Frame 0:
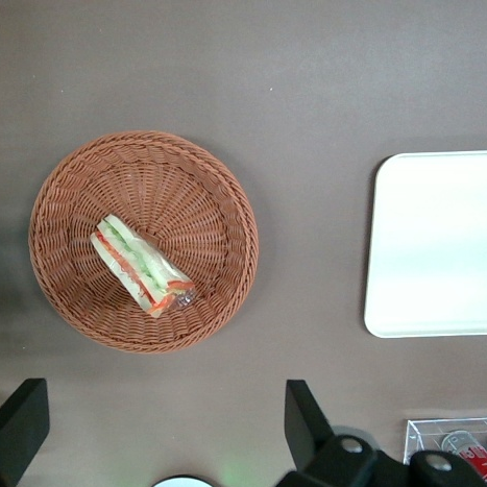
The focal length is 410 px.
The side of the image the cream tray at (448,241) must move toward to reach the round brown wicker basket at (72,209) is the left.
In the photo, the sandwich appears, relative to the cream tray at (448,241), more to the left.
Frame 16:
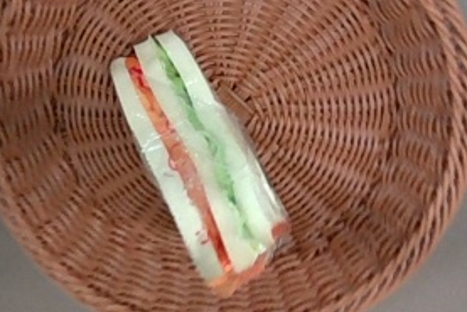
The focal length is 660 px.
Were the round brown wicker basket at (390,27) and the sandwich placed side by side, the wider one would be the round brown wicker basket.
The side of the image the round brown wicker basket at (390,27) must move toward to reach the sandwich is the left.
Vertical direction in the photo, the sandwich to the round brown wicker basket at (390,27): up.
